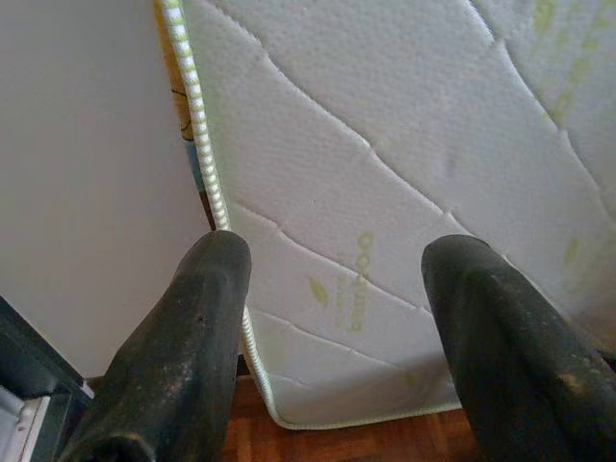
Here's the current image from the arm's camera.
What's the distance between pixel (503, 221) and pixel (584, 127), in inches? Number only.
Answer: 3.9
What's the distance between pixel (271, 433) and pixel (343, 353), in inches? Number only.
Answer: 12.9
What's the distance between pixel (373, 105) and pixel (524, 115), in inches? Number only.
Answer: 4.4
pixel (271, 433) further than 20 inches from cam
Return a boolean.
Answer: true
Give me the range from the camera to pixel (584, 127). Answer in inches. Number only.
Answer: 11.3
Tell me: pixel (343, 353) or pixel (373, 105), which is nearer the camera?
Answer: pixel (373, 105)
am i right that pixel (503, 221) is further from camera than pixel (166, 222)
Return a boolean.
Answer: false
Please report the distance between the lens and pixel (524, 115). Answer in inches. Number only.
Answer: 10.7
